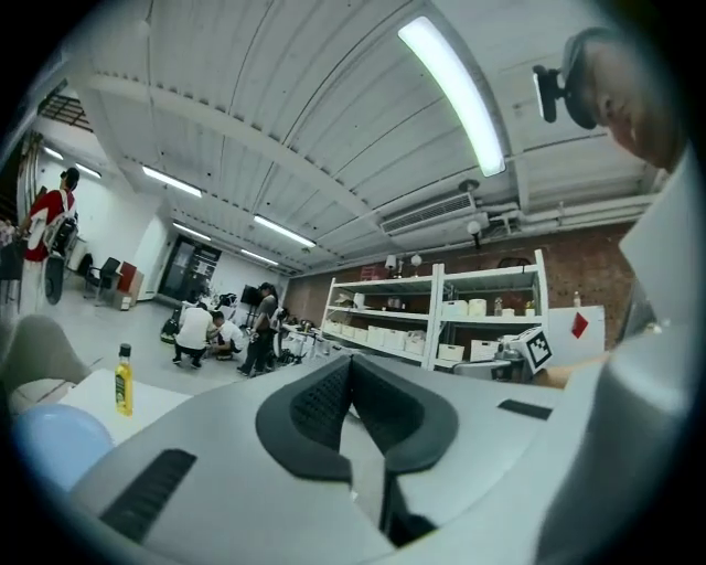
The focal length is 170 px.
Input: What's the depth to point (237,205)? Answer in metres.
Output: Approx. 2.86 metres
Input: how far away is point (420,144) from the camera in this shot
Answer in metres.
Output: Approx. 1.27 metres
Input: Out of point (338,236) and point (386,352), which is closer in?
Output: Point (386,352)
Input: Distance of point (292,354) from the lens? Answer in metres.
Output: Approx. 2.84 metres
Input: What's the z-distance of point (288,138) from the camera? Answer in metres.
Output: Approx. 1.44 metres
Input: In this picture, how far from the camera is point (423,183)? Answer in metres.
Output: Approx. 1.72 metres
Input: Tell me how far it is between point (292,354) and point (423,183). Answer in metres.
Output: Approx. 3.39 metres
